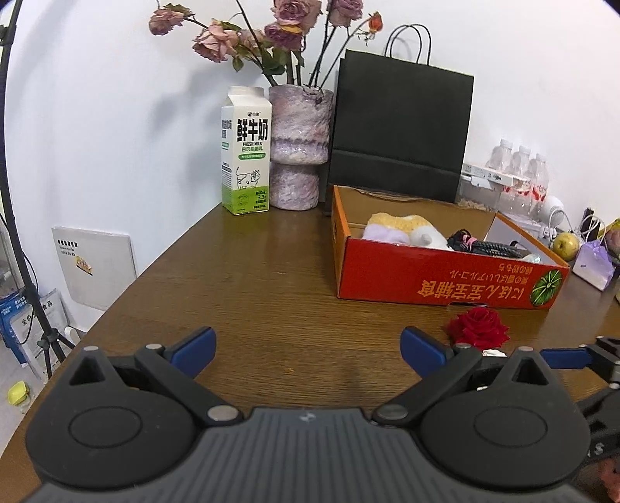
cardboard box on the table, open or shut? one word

Open

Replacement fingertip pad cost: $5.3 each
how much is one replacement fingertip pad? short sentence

One replacement fingertip pad costs $5.3.

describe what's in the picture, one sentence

A dark gripper faces a brown wooden table holding an open red-orange cardboard box with items inside, a black paper bag, a milk carton, a vase of pink flowers and a red flower.

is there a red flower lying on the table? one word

Yes

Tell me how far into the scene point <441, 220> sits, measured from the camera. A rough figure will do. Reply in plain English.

That's 492 millimetres.

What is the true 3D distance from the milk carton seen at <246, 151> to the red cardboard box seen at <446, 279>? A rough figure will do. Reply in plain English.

Roughly 378 millimetres.

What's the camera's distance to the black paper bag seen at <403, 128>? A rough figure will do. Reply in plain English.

478 millimetres or so.

